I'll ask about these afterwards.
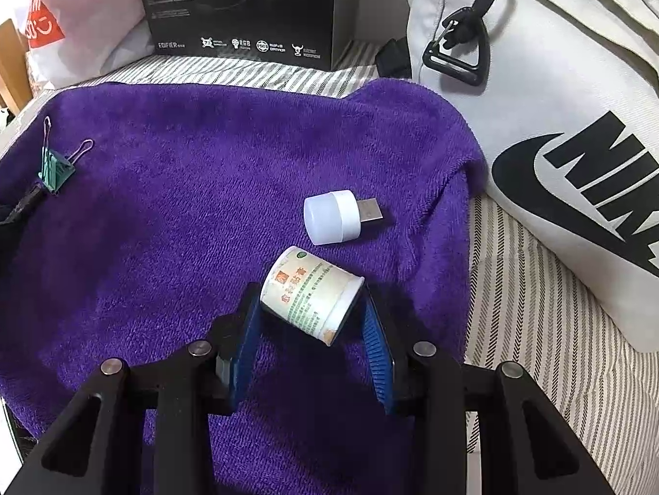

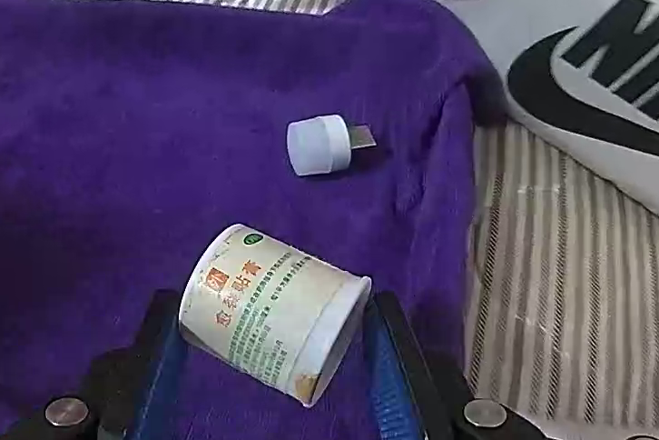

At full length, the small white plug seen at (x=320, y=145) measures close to 1.4 inches.
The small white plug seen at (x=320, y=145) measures 0.9 inches across.
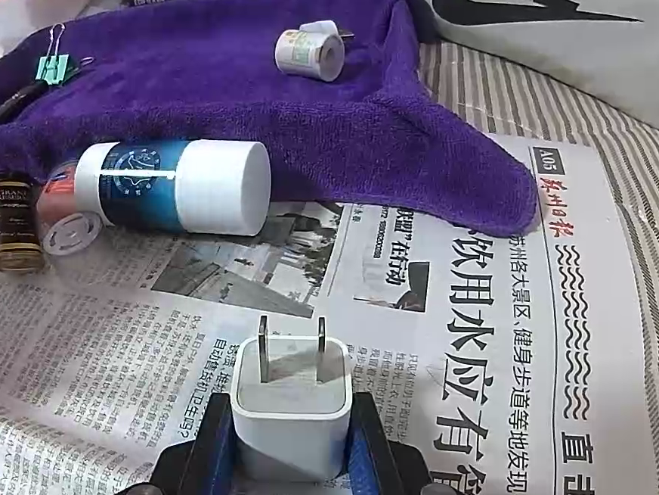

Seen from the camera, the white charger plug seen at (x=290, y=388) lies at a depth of 4.0 inches.
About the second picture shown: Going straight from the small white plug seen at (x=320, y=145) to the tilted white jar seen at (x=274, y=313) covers 5.0 inches.
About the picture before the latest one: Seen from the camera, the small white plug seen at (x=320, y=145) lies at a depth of 8.7 inches.
